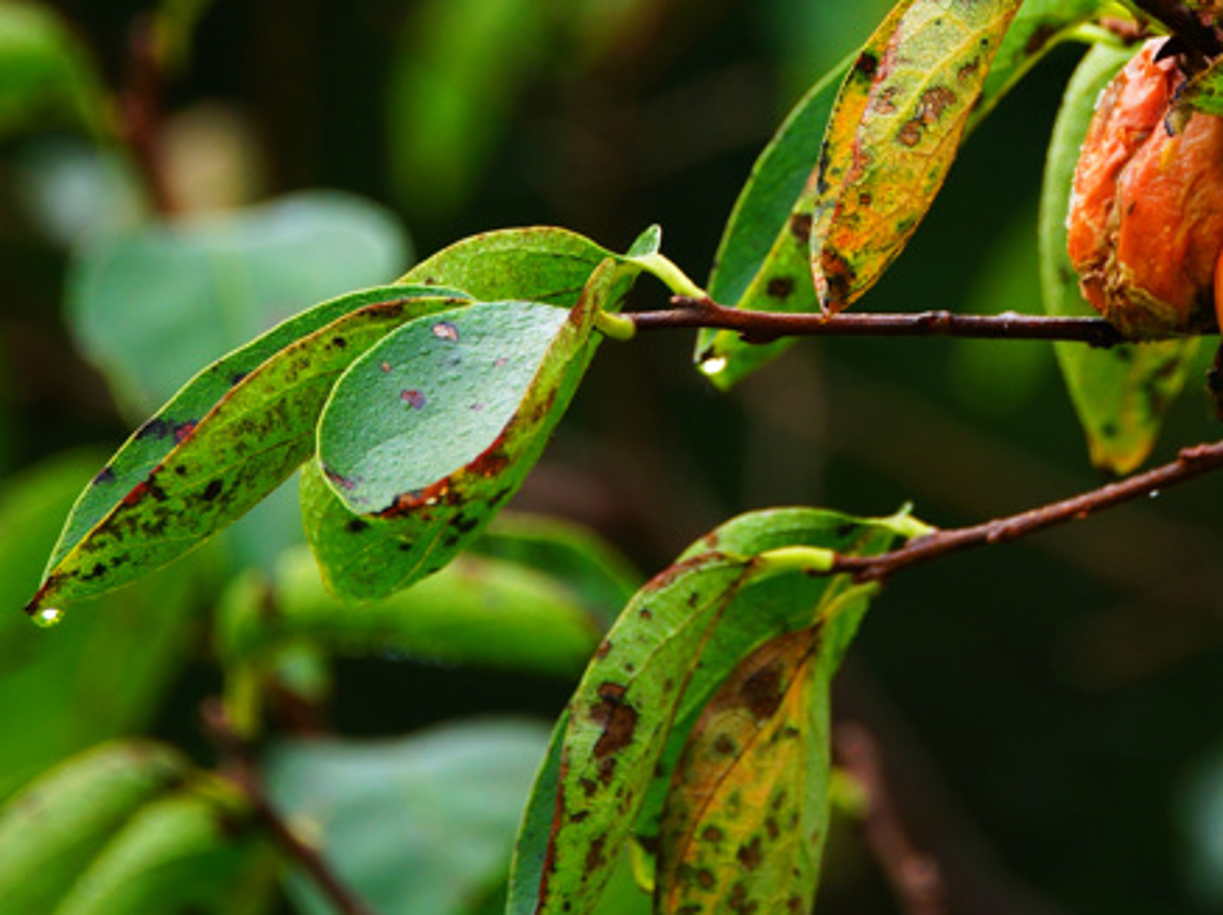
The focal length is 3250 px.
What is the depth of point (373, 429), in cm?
52.3
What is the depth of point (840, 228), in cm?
54.4
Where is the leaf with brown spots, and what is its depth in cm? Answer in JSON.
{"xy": [661, 703], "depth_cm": 57.5}
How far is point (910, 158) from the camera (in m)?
0.549
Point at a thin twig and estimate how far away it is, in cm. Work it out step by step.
Position in the image: (874, 323)
Edge pixels: (628, 317), (1120, 334)
Size in the image = √((1120 - 628)² + (334 - 317)²) = 492 px
Actual size ≈ 8.3 cm
Distance from the camera = focal length × actual size / size in the image = 3250 × 8.3 / 492 = 54.8 cm
